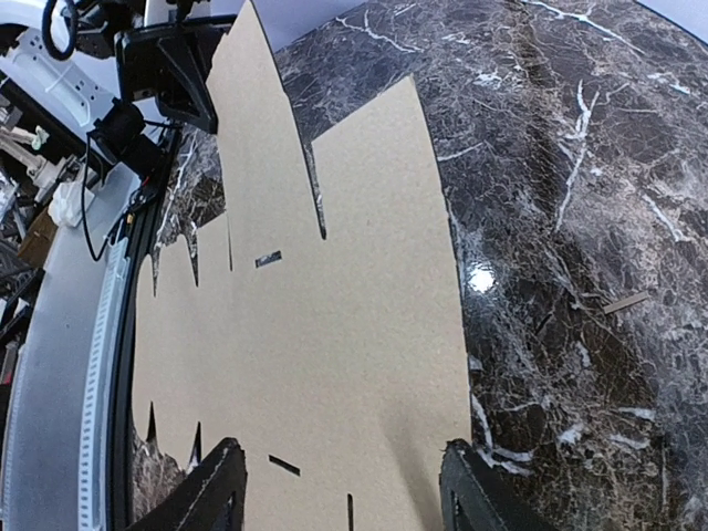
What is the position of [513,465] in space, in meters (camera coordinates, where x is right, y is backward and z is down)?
(0.094, -0.176, 0.110)

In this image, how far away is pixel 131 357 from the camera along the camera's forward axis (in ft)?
1.271

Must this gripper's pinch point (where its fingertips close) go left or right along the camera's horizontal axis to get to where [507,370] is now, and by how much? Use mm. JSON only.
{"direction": "right", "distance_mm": 96}

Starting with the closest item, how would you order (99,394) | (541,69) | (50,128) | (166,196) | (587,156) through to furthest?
(587,156), (541,69), (99,394), (166,196), (50,128)

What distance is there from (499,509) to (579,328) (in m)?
0.169

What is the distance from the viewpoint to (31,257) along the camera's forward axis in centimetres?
232.0

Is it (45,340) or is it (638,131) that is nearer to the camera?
(638,131)

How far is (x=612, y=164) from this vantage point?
22.6 cm

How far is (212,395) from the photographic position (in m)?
0.267

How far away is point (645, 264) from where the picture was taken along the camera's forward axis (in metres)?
0.186

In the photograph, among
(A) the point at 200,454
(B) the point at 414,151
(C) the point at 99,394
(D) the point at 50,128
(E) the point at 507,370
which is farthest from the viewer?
(D) the point at 50,128

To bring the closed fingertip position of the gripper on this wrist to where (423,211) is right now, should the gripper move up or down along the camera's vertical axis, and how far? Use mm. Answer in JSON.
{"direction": "up", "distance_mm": 68}

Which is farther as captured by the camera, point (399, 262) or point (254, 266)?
point (254, 266)

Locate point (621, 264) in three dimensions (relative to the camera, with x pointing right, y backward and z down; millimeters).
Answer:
(175, -195, -1)

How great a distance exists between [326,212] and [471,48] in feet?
1.154

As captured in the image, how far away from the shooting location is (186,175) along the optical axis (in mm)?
537

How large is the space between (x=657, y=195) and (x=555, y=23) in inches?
10.25

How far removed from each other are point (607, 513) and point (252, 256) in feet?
0.800

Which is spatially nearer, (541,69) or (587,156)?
(587,156)

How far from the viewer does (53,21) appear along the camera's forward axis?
257mm

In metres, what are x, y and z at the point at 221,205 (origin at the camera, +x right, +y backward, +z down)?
(-0.146, -0.437, -0.074)

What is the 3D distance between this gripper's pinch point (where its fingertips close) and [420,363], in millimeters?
38

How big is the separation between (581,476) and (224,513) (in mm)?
180

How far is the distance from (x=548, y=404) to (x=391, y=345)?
12.5 centimetres

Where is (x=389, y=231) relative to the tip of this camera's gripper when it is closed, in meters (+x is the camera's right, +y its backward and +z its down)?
(0.015, -0.029, -0.063)

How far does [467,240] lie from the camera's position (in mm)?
259

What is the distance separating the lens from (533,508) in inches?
6.10
